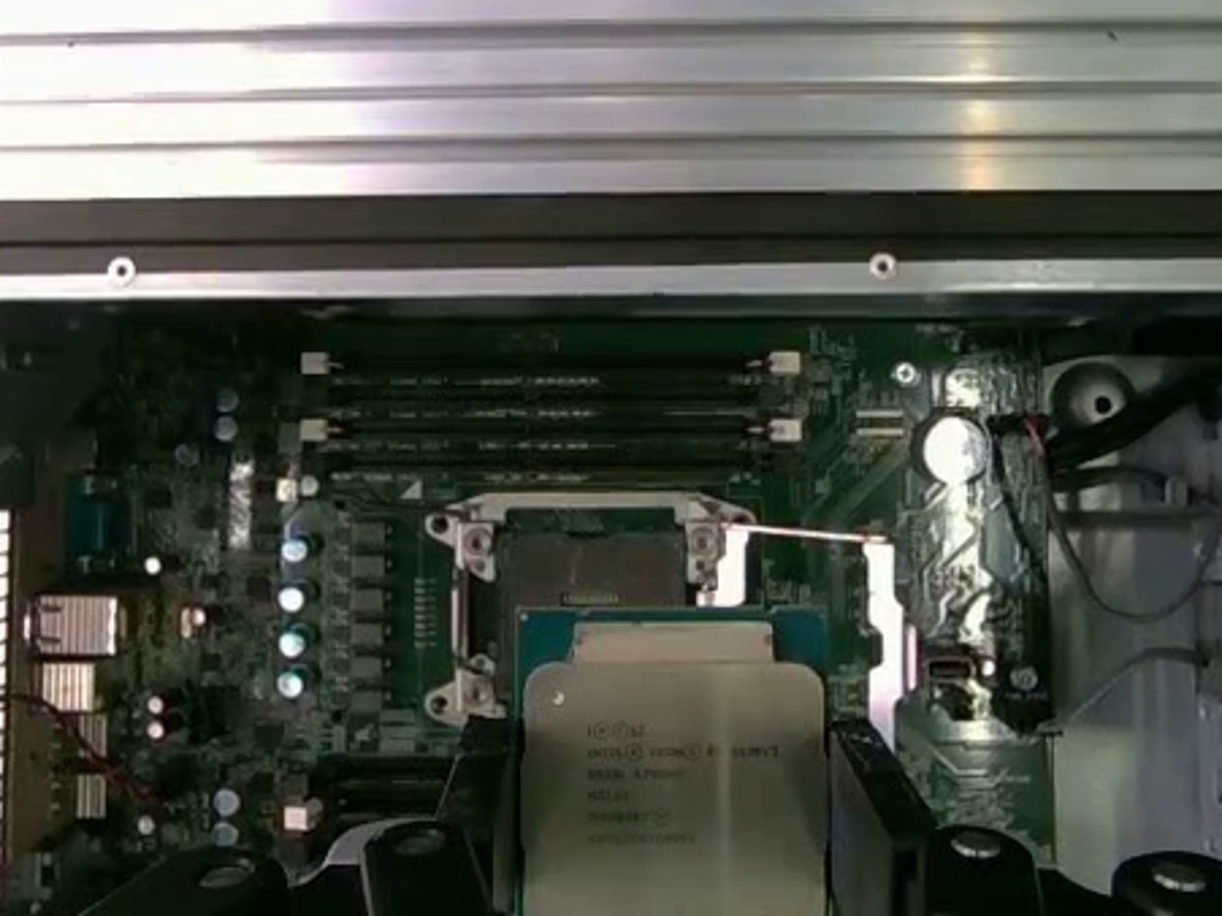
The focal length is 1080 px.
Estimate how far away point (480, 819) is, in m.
0.122
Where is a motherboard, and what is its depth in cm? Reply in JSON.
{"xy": [323, 508], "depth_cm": 33.6}
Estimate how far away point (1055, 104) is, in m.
0.363
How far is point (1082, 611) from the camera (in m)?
0.344
